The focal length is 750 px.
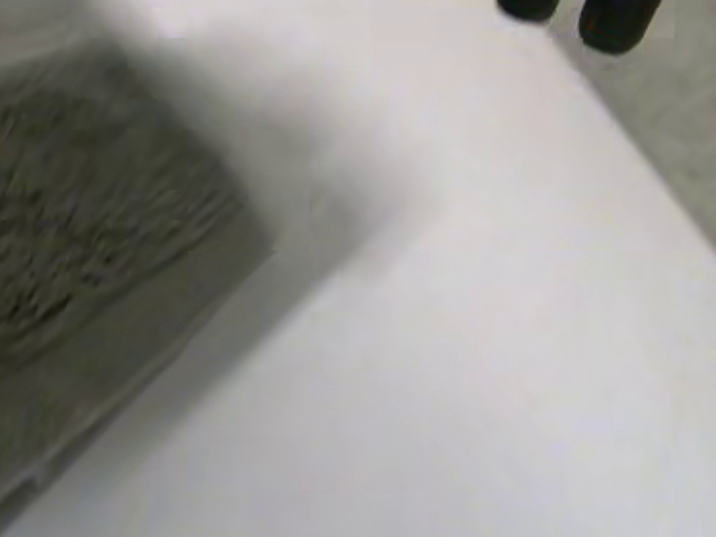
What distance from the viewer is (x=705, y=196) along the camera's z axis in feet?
1.80

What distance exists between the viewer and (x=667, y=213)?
52.5 cm

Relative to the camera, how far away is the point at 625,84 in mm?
534

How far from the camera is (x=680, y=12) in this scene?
0.50 m

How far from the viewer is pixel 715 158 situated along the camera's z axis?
0.53m

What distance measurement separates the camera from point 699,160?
0.54 meters

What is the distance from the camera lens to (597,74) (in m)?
0.54

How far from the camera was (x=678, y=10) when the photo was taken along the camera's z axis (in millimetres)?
499
